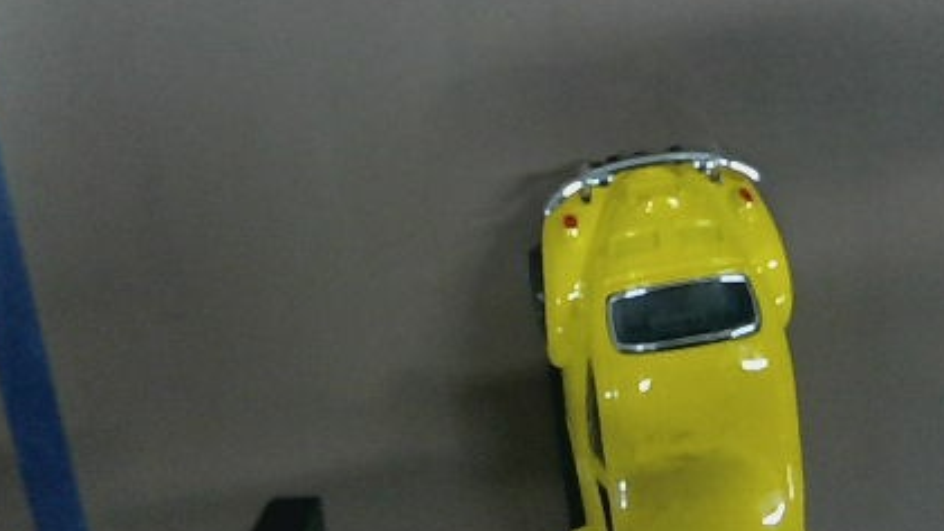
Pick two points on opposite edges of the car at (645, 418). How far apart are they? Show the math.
True size ≈ 4.4 cm
Edges: (564, 429), (795, 399)
Size in the image = sqrt((795 - 564)^2 + (429 - 399)^2) = 233 px
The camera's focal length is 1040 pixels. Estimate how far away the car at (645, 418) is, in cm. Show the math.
Distance = focal length * true size / size in the image = 1040 * 4.4 / 233 = 19.6 cm
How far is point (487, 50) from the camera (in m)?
0.20
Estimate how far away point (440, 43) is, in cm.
19.7
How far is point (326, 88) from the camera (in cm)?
19.6
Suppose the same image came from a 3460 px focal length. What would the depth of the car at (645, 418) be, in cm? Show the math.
Distance = focal length * true size / size in the image = 3460 * 4.4 / 233 = 65.3 cm
